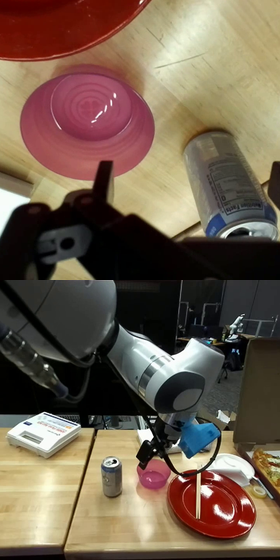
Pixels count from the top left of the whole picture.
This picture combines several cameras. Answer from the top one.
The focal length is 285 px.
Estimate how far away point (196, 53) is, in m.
0.268
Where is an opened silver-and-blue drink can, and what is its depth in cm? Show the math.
Pixel: (229, 183)
Edges: (194, 199), (258, 181)
Apparent span = √((258 − 194)² + (199 − 181)²) = 66 px
Physical span ≈ 6.1 cm
Depth = focal length × physical span / apparent span = 285 × 6.1 / 66 = 26.3 cm
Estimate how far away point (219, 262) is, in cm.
8.2
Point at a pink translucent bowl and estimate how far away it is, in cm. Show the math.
Pixel: (89, 116)
Edges: (43, 83), (130, 169)
Apparent span = √((130 − 43)² + (169 − 83)²) = 122 px
Physical span ≈ 11.5 cm
Depth = focal length × physical span / apparent span = 285 × 11.5 / 122 = 26.9 cm
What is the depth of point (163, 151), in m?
0.337
